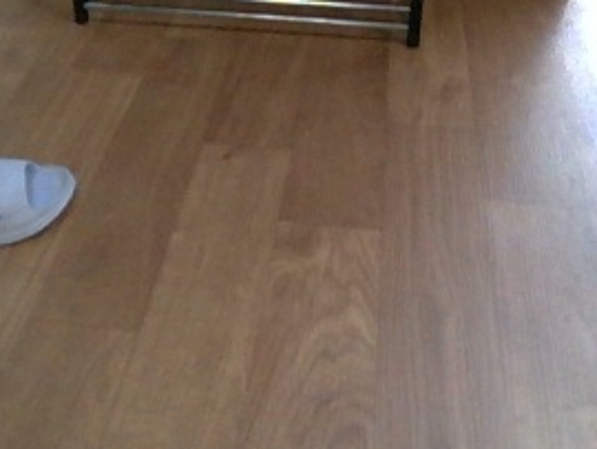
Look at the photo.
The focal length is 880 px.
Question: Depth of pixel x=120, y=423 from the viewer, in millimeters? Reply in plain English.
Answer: The distance between the lens and pixel x=120, y=423 is 714 mm.

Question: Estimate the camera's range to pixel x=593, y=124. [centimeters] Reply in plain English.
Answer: From where the picture was taken, pixel x=593, y=124 is about 111.0 cm away.

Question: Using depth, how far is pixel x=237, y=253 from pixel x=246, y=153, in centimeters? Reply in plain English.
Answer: Measured in 3D, the distance from pixel x=237, y=253 to pixel x=246, y=153 is 18.1 cm.

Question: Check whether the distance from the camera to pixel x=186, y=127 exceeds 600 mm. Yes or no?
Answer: Yes

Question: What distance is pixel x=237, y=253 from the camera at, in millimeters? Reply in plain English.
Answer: The camera is separated from pixel x=237, y=253 by 885 mm.

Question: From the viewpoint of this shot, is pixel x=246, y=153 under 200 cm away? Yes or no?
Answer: Yes

